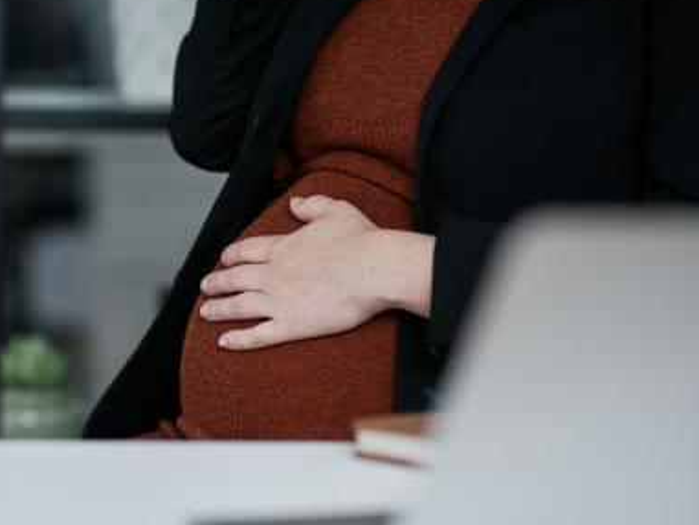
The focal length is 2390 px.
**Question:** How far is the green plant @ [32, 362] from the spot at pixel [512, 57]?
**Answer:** 0.91 m.

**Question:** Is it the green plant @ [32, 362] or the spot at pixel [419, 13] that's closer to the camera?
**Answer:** The spot at pixel [419, 13].

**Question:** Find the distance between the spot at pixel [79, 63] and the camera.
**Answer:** 2.90 m.

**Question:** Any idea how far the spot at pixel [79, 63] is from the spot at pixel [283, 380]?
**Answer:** 1.04 m.

